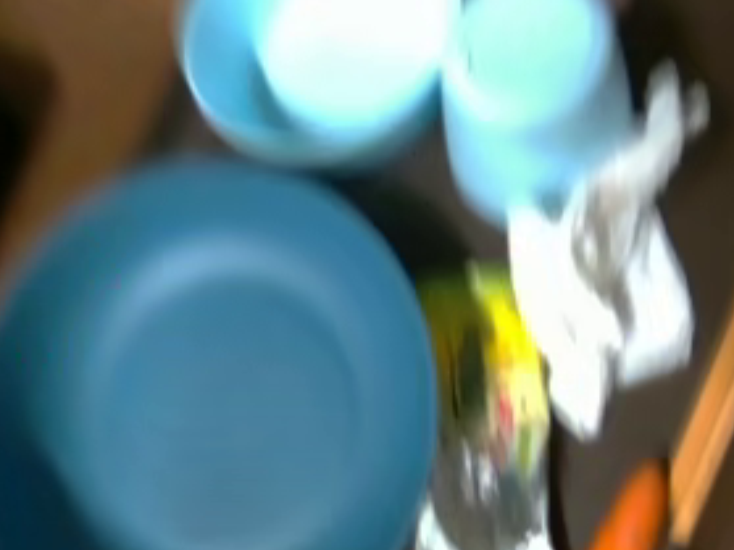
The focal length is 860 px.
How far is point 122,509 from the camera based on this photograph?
363 mm

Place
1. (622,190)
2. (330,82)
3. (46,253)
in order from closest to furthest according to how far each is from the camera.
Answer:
1. (622,190)
2. (46,253)
3. (330,82)

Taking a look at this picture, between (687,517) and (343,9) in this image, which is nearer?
(687,517)

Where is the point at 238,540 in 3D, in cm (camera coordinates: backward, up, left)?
(-34.8, -11.1, 5.4)

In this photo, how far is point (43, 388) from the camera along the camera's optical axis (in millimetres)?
368

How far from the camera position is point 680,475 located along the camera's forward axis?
31.0cm

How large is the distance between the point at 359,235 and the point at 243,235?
0.064 meters

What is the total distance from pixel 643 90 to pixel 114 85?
25.0 cm

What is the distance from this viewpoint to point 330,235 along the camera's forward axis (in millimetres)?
340

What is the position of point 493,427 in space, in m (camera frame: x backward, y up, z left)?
(-0.329, -0.059, -0.048)

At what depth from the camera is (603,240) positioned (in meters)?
0.307

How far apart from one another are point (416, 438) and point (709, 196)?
0.488 feet

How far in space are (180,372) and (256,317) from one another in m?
0.043

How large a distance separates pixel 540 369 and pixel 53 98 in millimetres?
282

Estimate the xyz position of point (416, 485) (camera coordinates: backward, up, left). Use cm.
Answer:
(-29.5, -7.4, -1.7)

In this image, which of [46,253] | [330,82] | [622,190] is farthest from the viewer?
[330,82]

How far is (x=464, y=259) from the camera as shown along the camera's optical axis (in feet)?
1.174

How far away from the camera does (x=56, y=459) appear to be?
1.203 ft

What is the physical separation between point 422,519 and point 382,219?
0.137m

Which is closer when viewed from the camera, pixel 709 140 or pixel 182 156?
pixel 709 140

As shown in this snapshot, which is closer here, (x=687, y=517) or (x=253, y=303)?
(x=687, y=517)

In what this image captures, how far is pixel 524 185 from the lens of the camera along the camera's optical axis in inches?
12.36

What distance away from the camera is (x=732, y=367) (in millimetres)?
314
